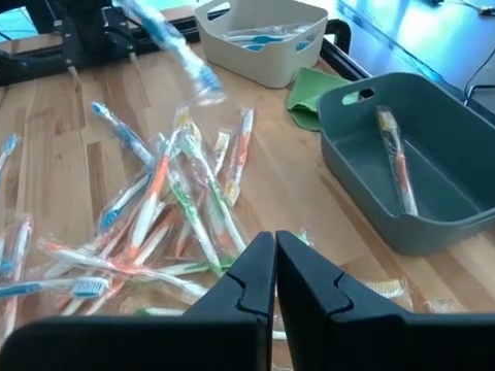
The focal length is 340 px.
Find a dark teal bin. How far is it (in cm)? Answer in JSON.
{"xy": [477, 174], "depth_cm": 35.2}
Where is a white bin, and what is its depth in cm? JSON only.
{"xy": [268, 66], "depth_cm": 49.8}
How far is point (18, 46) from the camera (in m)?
0.656
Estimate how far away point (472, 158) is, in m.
0.354
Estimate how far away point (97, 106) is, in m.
0.493
